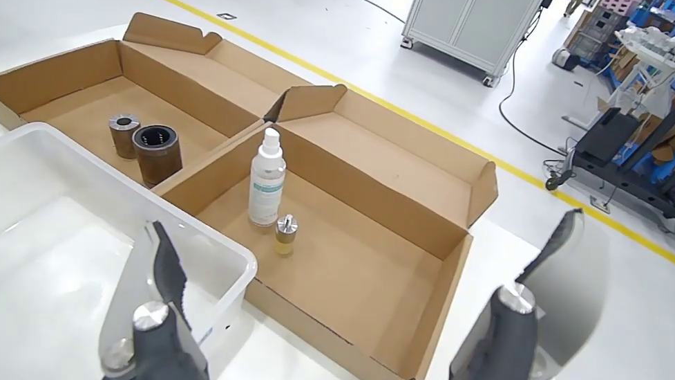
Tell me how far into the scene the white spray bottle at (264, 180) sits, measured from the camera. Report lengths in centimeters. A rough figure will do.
38 cm
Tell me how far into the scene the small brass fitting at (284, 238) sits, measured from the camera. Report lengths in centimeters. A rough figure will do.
39 cm
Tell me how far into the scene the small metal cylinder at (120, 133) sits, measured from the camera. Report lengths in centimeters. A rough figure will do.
43 cm
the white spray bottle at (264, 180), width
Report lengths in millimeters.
40 mm
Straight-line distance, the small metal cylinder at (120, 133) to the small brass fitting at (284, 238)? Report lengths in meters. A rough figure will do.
0.26 m
